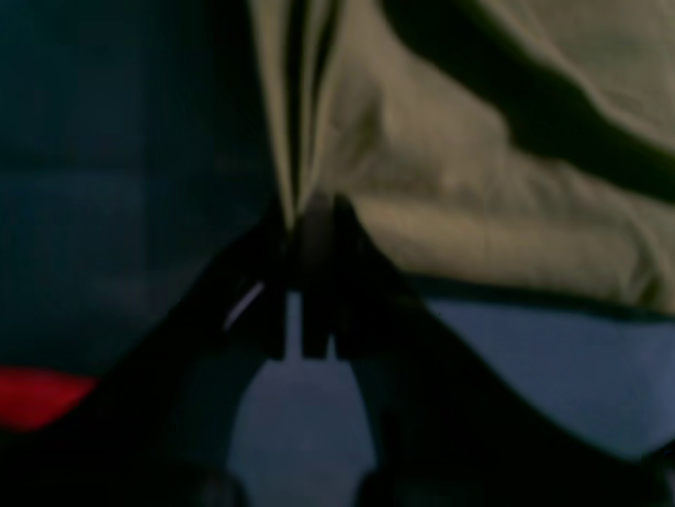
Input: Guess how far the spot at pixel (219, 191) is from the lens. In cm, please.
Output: ~12.5cm
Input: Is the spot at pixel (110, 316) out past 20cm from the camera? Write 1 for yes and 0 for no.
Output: 0
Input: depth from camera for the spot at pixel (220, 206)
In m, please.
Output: ~0.126m
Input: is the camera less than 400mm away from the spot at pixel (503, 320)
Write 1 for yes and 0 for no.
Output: 1
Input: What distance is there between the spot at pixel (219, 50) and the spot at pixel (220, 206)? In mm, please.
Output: ~51mm
